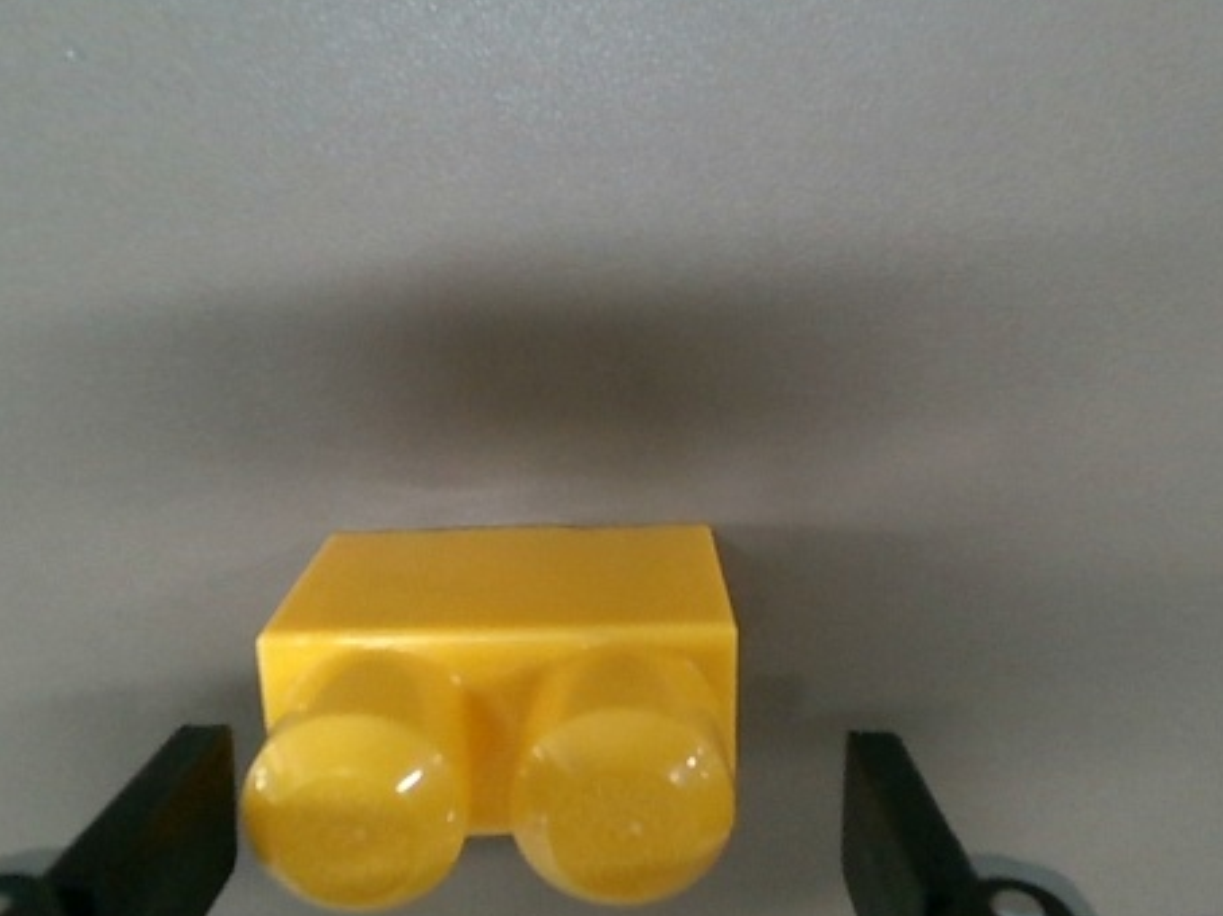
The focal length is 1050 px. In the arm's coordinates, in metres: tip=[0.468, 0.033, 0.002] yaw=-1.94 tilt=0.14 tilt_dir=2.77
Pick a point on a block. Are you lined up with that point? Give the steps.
Block: pixel (494, 715)
Going straight down, the gripper lands at: (547, 717)
Offset right in the picture ~ -0.005 m
Offset up in the picture ~ 0.018 m
Picture right, in the arm's axes = (cos(yaw), sin(yaw)) = (cos(-1.94), sin(-1.94)) = (-0.361, -0.933)
Picture up, in the arm's axes = (-sin(yaw), cos(yaw)) = (0.933, -0.361)
Move = offset right * picture right + offset up * picture up = -0.005 * (-0.361, -0.933) + 0.018 * (0.933, -0.361) = (0.019, -0.002) m
Target = tip + move = (0.468, 0.033) + (0.019, -0.002) = (0.487, 0.031) m
Distance to move = sqrt(0.019**2 + (-0.002)**2) = 0.019 m
Lined up (within 0.02 m)? 0.019 < 0.02, so yes
